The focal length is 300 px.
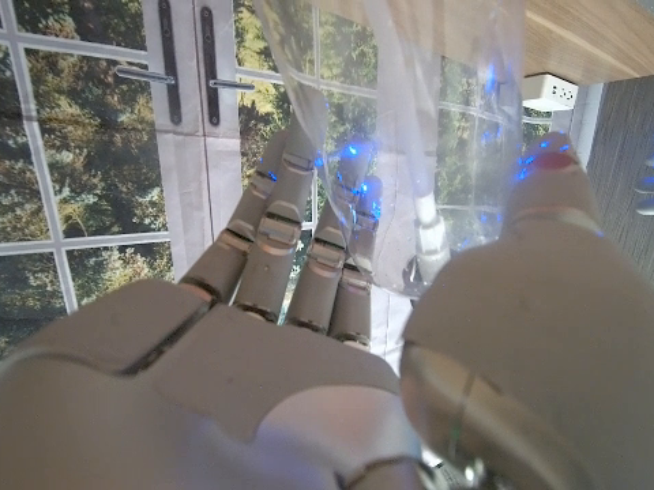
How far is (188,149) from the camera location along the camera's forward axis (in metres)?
0.41

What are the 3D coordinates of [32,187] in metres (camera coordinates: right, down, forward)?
(-0.333, -0.060, 0.355)

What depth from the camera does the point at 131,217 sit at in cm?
40.3

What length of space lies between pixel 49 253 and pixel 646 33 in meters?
0.84

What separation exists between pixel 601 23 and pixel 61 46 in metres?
0.68

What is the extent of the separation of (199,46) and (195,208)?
0.622ft

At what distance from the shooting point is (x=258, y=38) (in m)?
0.43

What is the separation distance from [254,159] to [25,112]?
247mm

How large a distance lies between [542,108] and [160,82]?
76.9 cm

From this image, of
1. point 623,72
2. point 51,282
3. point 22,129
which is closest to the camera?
point 22,129

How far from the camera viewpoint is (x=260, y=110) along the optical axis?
0.45 metres

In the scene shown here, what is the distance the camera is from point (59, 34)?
0.34 m

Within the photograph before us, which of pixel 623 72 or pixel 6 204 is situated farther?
pixel 623 72

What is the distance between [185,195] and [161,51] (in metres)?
0.16

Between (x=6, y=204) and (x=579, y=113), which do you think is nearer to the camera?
(x=6, y=204)

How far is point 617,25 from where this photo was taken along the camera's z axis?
42.3cm

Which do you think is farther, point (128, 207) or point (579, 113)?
point (579, 113)

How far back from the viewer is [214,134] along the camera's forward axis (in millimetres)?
424

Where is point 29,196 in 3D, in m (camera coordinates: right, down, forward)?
(-0.337, -0.050, 0.356)

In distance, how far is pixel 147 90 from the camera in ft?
1.25

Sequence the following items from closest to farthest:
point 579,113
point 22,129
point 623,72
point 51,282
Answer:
point 22,129 → point 51,282 → point 623,72 → point 579,113

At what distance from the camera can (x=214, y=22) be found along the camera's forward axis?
1.305 ft

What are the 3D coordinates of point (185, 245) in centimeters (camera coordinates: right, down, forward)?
(-20.0, 0.2, 43.9)
